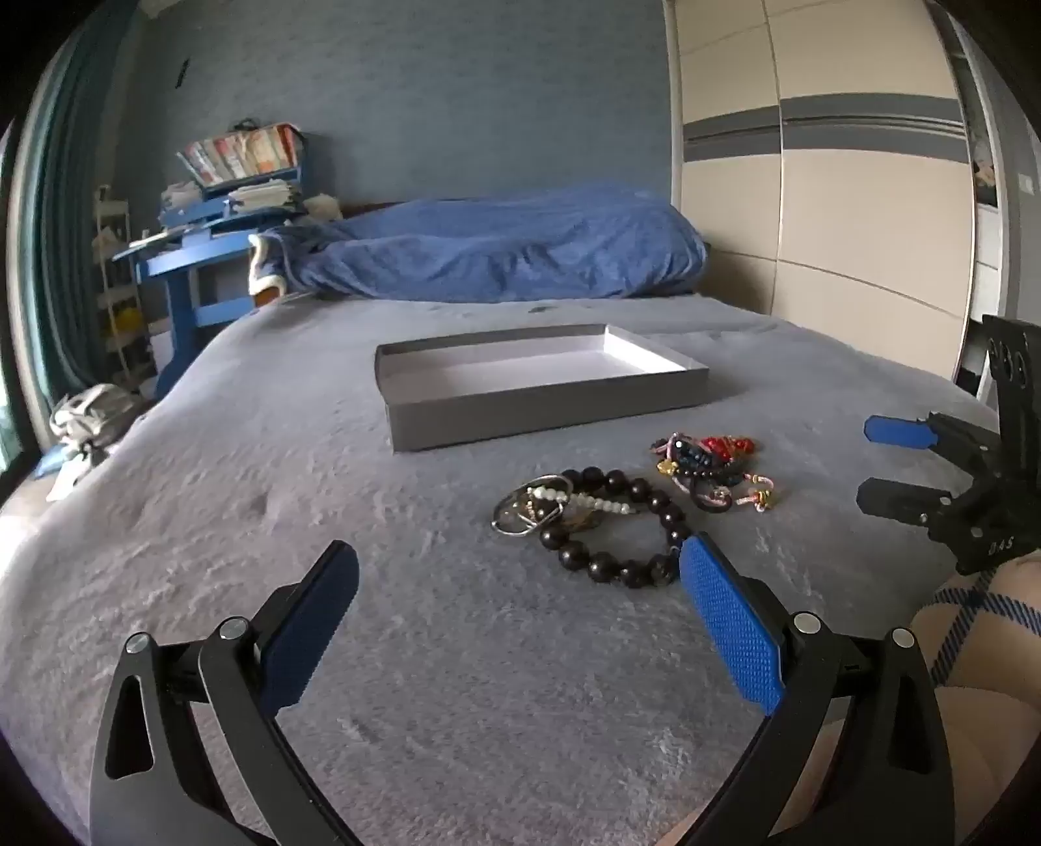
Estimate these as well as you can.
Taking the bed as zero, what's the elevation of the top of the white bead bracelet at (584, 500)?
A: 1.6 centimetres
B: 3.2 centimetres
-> A
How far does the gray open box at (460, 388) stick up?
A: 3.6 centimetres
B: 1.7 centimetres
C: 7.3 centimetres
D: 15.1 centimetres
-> A
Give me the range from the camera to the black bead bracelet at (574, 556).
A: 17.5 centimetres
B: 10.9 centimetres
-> A
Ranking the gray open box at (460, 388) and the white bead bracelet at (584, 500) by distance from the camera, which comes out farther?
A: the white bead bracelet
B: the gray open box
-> B
